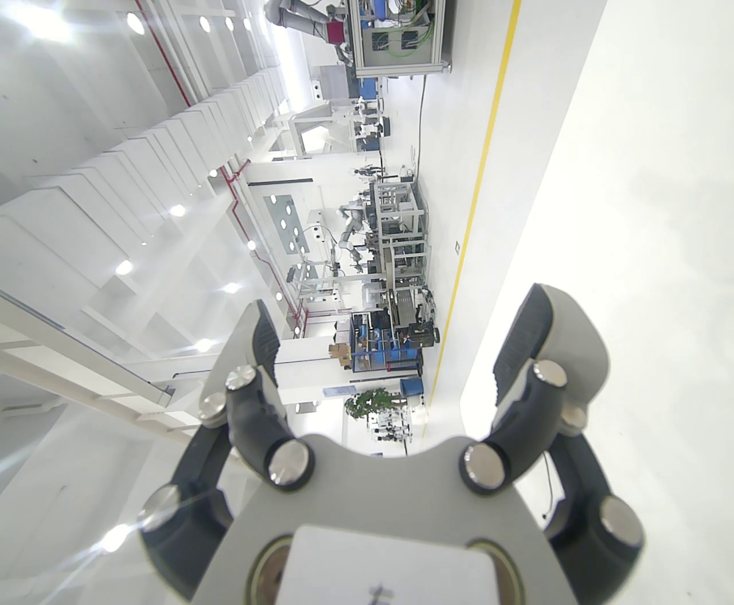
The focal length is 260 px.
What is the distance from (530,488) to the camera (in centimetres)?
42.8

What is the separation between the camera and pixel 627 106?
0.215 metres

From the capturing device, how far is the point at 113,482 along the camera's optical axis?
3618 mm

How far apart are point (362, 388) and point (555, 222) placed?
6.021 meters

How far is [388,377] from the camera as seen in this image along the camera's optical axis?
18.628ft

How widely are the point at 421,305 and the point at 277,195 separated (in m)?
4.478

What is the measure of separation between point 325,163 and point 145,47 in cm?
312.3

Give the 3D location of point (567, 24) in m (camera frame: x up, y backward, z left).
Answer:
(1.123, -1.108, -0.778)

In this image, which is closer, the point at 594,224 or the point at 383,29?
the point at 594,224

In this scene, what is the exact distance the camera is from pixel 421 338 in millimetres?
4221

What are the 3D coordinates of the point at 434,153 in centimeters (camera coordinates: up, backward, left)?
(169.1, -333.2, -59.3)

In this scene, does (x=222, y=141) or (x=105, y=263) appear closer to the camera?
(x=105, y=263)

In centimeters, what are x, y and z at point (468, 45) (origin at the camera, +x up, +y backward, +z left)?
(192.9, -207.5, -64.3)

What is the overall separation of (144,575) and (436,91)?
24.124 ft

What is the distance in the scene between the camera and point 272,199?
6323 mm

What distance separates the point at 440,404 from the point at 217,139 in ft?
18.620

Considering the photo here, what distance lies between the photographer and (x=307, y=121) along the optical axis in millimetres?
5642

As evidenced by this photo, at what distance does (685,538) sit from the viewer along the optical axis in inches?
7.71

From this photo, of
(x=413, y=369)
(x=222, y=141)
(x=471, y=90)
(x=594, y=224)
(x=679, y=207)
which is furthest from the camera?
(x=413, y=369)

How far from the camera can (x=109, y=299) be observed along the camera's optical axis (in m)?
3.420

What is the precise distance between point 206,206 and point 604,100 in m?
5.761

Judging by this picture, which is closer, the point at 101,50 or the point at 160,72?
the point at 101,50

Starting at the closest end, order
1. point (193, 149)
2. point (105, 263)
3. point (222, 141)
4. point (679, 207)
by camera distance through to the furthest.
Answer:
point (679, 207), point (105, 263), point (193, 149), point (222, 141)
